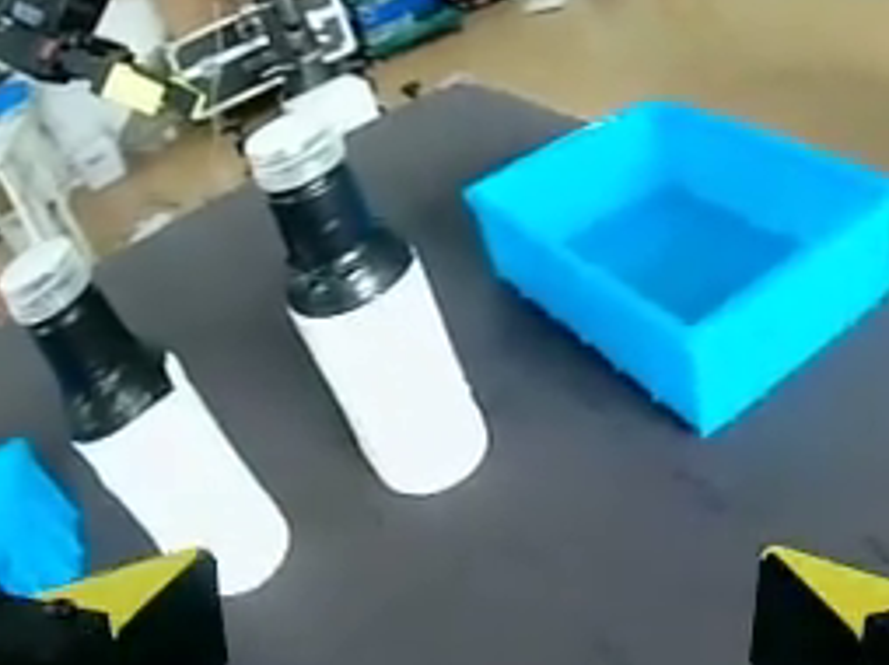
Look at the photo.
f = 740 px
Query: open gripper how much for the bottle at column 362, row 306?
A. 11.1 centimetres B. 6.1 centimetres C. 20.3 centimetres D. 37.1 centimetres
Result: B
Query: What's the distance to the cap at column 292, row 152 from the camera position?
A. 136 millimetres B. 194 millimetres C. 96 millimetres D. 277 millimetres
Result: D
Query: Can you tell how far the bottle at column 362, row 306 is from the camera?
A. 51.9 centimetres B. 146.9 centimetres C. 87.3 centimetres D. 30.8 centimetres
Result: D
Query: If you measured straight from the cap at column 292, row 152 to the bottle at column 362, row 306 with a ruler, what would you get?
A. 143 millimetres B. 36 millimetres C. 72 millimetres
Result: C
